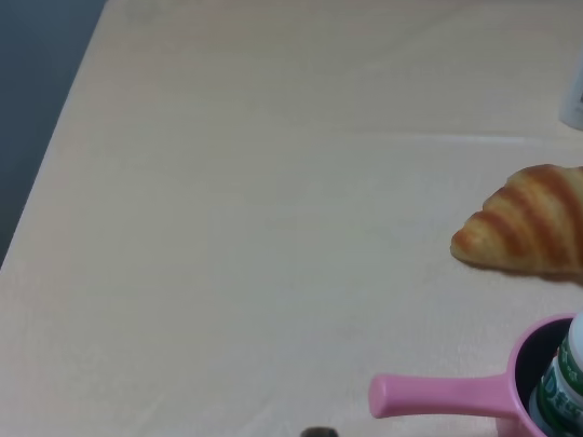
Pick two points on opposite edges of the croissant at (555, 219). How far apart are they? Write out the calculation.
Actual size: about 6.8 cm
Edges: (552, 273), (559, 166)
Apparent size = sqrt((559 - 552)^2 + (273 - 166)^2) = 107 px
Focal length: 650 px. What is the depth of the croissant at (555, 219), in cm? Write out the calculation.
Distance = focal length * actual size / apparent size = 650 * 6.8 / 107 = 41.3 cm
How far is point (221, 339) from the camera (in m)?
0.391
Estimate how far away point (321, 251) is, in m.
0.432
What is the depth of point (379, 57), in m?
0.553
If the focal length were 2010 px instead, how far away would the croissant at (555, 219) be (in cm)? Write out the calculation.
Distance = focal length * actual size / apparent size = 2010 * 6.8 / 107 = 127.7 cm
